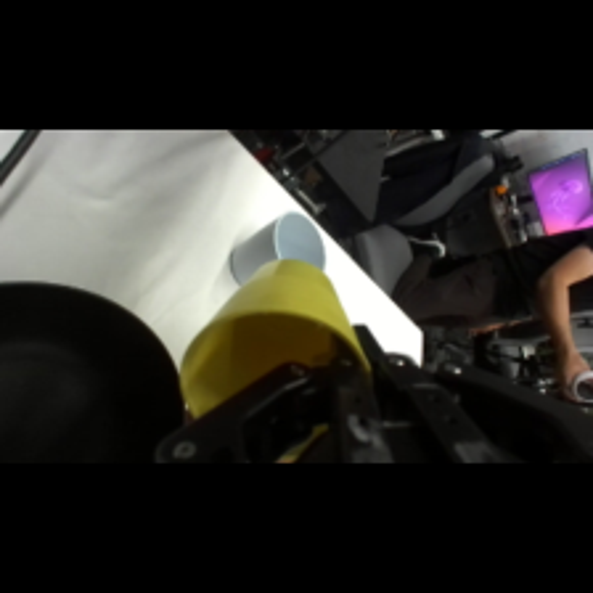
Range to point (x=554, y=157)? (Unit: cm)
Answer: 203.2 centimetres
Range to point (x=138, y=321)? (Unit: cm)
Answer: 21.9 centimetres
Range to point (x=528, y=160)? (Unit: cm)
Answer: 209.9 centimetres
